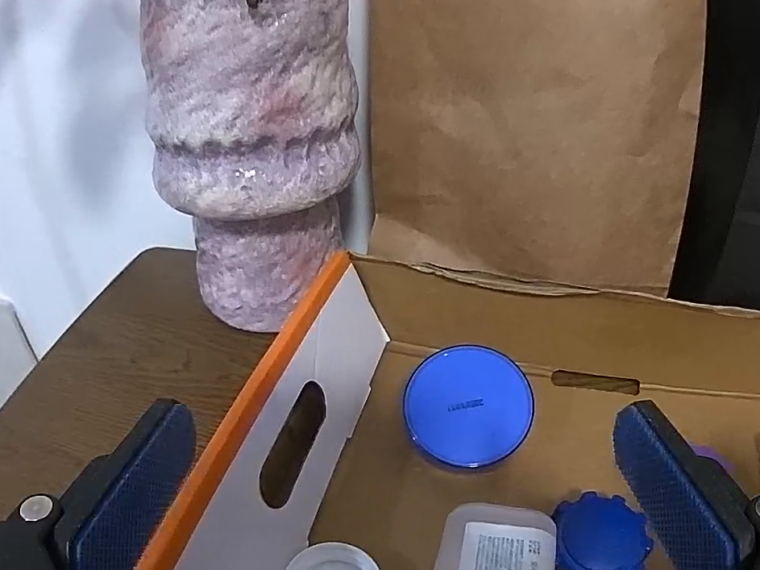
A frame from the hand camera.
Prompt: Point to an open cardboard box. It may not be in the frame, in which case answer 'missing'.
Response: x=600, y=310

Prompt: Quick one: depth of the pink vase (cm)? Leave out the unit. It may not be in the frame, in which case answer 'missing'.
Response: 23.0

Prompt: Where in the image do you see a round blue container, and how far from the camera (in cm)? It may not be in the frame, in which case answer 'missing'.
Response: x=469, y=407, 23.3 cm

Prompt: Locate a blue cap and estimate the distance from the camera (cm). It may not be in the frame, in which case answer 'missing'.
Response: x=600, y=544, 17.7 cm

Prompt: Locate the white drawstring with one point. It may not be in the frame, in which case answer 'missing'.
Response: missing

